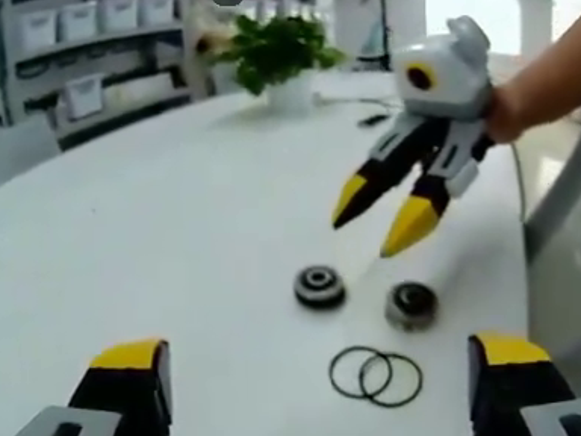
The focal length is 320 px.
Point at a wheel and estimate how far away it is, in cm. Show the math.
Position in the image: (320, 286)
Edges: (294, 286), (344, 286)
Span in the image = 344 - 294 = 50 px
Actual span ~ 4.1 cm
Depth = focal length * actual span / span in the image = 320 * 4.1 / 50 = 26.2 cm
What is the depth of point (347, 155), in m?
0.573
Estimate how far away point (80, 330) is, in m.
0.221
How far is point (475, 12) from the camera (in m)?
3.973
